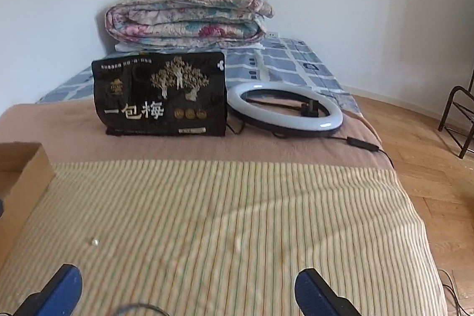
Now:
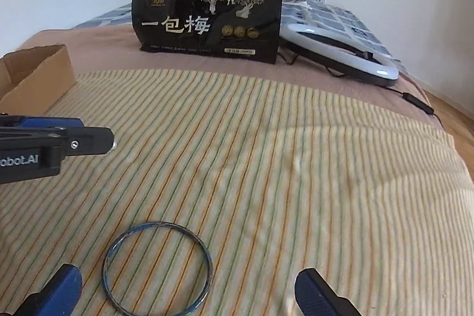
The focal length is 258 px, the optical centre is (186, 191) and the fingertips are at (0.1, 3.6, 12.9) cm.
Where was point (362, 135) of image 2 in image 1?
[297, 202]
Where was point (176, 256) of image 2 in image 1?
out of view
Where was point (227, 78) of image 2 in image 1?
[181, 164]
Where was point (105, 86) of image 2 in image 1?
[80, 181]
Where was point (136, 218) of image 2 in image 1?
[122, 301]
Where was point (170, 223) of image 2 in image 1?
[146, 304]
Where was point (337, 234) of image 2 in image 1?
[269, 296]
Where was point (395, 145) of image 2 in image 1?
[330, 204]
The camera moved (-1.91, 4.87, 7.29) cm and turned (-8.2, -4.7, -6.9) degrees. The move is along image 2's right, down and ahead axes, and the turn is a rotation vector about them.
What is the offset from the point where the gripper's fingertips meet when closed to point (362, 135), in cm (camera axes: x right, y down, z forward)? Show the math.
Same point in image 1: (297, 202)
Lens distortion: too large to triangulate
Depth by eye ≈ 22.2 cm
Right of the camera ≈ 18.6 cm
Down from the camera ≈ -6.0 cm
From the fingertips = (right, down, depth) - fingertips = (18.6, -6.0, 22.2) - (0.1, 3.6, 12.9) = (18.5, -9.6, 9.3) cm
Between the fingers? no
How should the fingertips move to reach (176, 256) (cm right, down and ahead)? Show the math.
Same point in image 1: out of view, so can't triangulate
Depth by eye ≈ 16.1 cm
Right of the camera = (x - centre x) · depth / focal length = (176 - 186) · 16.1 / 258 = -0.6 cm
Down from the camera = (y - centre y) · depth / focal length = (256 - 191) · 16.1 / 258 = 4.1 cm
From the fingertips = (right, down, depth) - fingertips = (-0.6, 4.1, 16.1) - (0.1, 3.6, 12.9) = (-0.7, 0.5, 3.2) cm
Between the fingers? no
